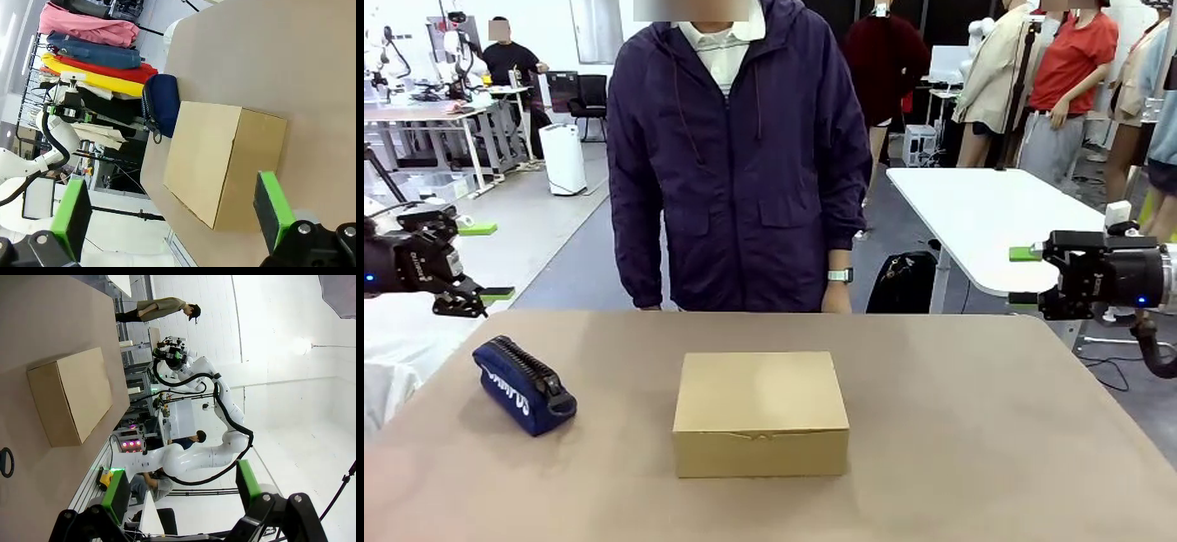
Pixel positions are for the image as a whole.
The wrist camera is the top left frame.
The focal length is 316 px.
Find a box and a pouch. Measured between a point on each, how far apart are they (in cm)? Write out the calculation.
Box: at (222, 159), depth ≈ 44.6 cm
Pouch: at (161, 103), depth ≈ 88.9 cm
Offset across the image ≈ 11.6 cm
Depth offset = 88.9 − 44.6 = 44.3 cm
Total distance = √(offset across the image² + depth offset²) = √(11.6² + 44.3²) = 45.8 cm
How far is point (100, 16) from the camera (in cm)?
216.8
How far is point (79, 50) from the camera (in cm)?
198.6
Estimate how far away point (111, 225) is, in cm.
122.2
